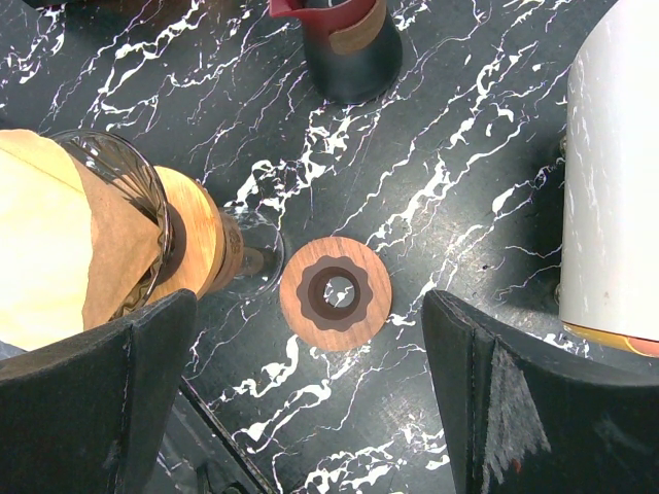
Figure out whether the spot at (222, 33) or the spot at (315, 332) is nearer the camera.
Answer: The spot at (315, 332) is nearer the lens.
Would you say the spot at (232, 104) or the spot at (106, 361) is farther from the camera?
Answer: the spot at (232, 104)
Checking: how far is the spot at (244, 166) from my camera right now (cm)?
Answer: Maybe 40.7 cm.
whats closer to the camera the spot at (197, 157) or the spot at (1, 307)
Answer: I'd say the spot at (1, 307).
